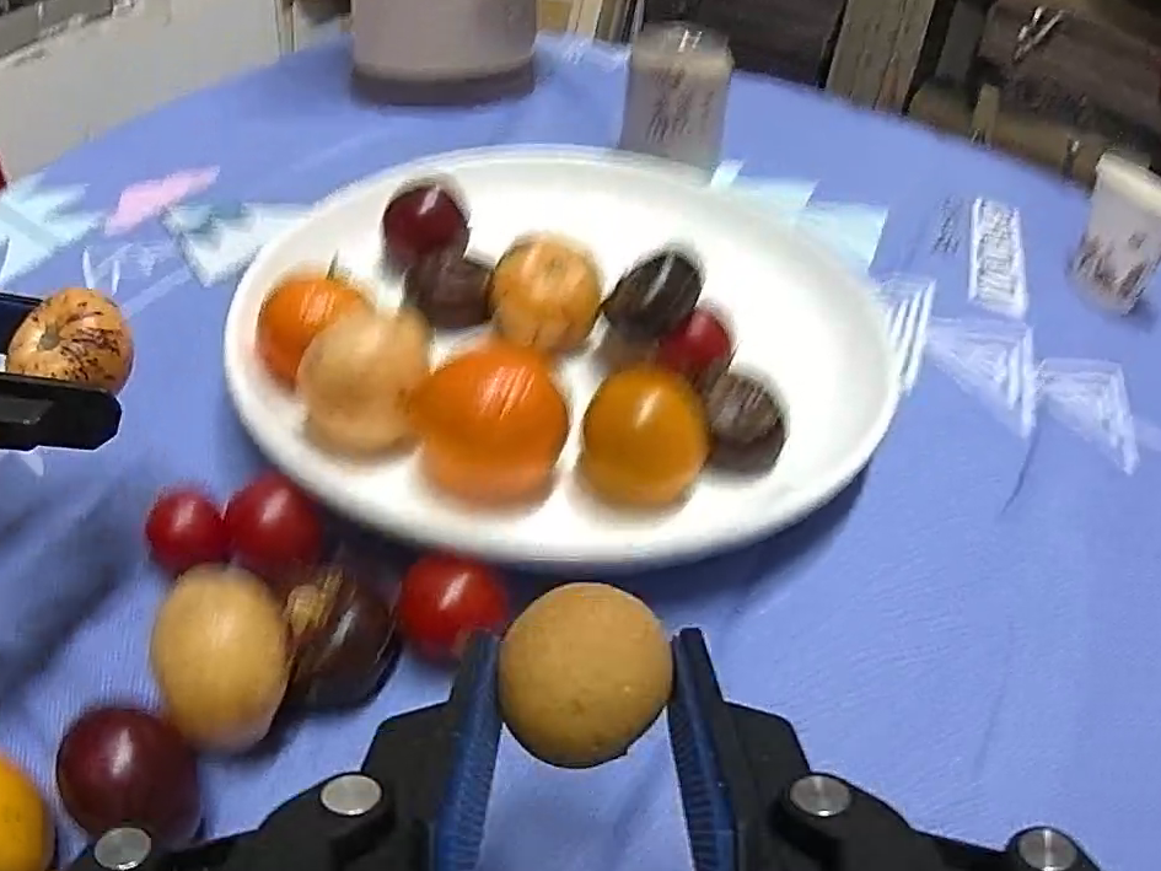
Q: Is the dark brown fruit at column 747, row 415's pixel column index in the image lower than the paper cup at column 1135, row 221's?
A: yes
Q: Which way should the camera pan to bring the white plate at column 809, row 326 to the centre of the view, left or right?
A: right
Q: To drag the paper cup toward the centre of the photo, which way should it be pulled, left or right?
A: left
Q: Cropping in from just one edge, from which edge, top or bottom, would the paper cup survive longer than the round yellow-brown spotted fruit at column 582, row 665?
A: bottom
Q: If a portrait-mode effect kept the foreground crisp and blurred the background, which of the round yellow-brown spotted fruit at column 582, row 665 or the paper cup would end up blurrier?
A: the paper cup
